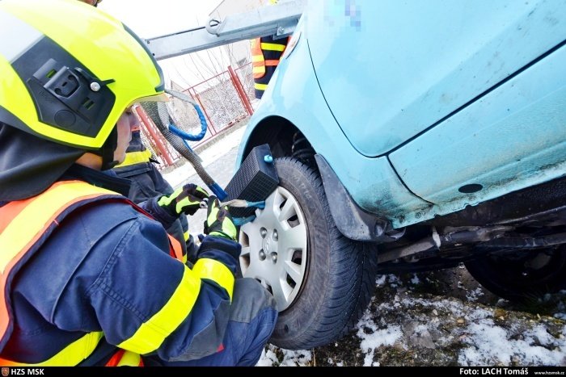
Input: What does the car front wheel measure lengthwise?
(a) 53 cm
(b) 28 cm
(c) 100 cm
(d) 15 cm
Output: a
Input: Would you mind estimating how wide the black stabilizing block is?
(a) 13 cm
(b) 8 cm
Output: a
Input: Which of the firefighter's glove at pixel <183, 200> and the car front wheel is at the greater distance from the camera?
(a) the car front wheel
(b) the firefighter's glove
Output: b
